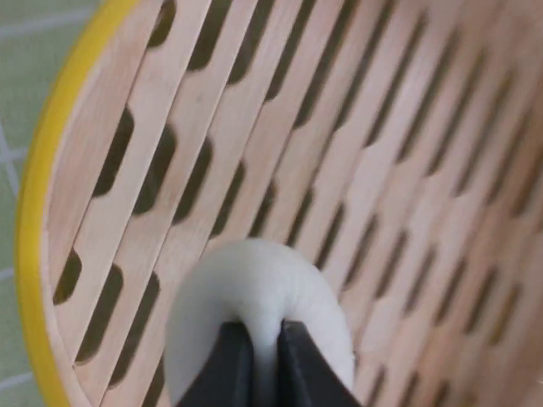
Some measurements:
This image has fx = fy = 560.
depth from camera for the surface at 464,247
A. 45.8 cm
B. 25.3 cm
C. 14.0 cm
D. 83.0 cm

B.

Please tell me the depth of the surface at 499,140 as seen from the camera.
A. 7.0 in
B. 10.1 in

B.

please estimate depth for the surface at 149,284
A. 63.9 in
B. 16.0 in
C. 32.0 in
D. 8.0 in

D.

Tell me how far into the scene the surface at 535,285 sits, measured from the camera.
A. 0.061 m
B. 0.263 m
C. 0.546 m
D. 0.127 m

B.

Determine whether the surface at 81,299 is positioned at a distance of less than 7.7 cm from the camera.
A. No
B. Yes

A.

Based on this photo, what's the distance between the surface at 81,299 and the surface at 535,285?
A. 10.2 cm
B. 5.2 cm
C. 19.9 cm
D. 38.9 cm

C.

